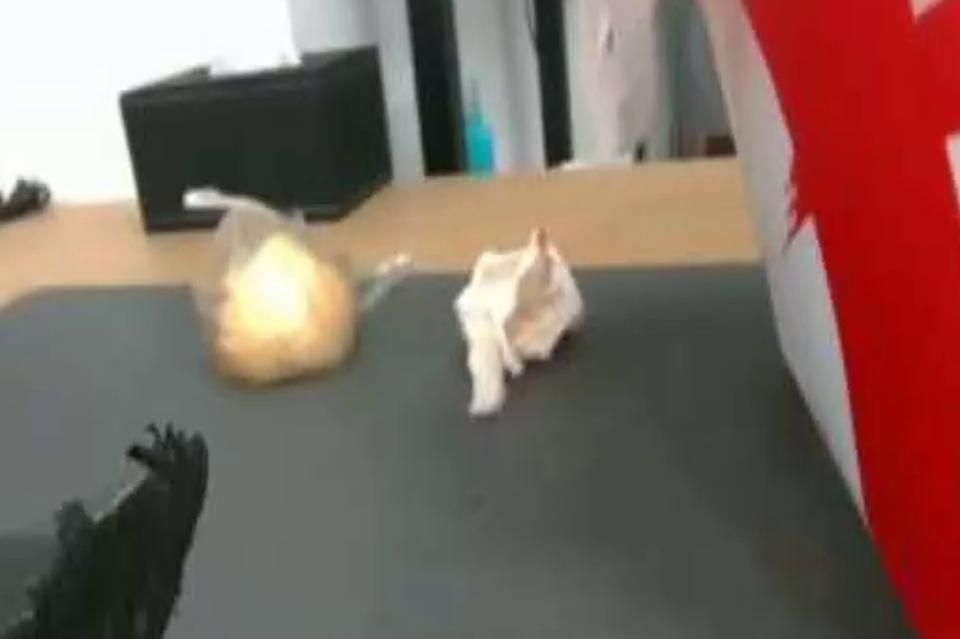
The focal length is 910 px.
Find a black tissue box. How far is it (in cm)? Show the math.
Pixel: (289, 139)
Opposite edges: (131, 161), (384, 128)
Apparent size = sqrt((384 - 131)^2 + (161 - 128)^2) = 255 px
Real size: about 22.7 cm
Depth = focal length * real size / apparent size = 910 * 22.7 / 255 = 81.0 cm
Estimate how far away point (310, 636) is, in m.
0.332
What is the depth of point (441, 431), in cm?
44.2
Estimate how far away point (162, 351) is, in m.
0.582
